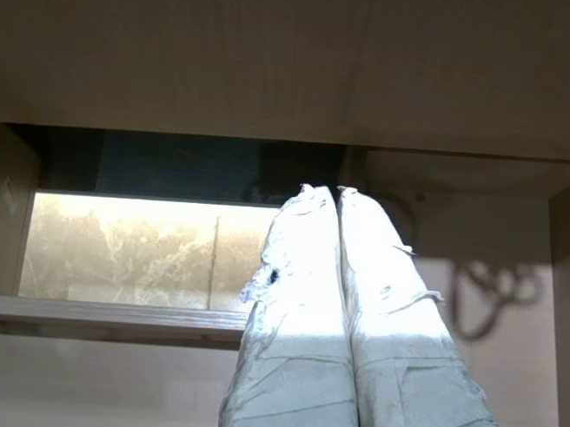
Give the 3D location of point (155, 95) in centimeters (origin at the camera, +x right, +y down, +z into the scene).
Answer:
(-10.1, -9.2, 44.0)

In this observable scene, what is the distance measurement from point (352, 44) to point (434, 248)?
37.1 centimetres

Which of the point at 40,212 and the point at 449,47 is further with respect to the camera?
the point at 40,212

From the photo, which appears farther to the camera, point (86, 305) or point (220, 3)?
point (86, 305)

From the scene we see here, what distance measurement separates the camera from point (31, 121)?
19.89 inches

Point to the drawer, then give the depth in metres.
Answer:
(76, 395), 0.603 metres

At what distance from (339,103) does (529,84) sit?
0.443 feet

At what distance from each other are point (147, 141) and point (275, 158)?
0.160 m

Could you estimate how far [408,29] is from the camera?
33.7cm

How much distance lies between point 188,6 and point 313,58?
89mm

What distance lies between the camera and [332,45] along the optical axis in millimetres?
358

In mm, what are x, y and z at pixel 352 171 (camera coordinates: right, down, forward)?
(69, -43, 583)

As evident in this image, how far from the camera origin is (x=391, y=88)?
1.336ft

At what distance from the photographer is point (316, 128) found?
484 millimetres

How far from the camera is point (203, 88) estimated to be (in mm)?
426

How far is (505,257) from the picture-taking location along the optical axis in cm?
66.6

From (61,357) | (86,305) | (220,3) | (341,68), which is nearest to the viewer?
(220,3)

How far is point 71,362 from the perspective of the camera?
2.007 feet
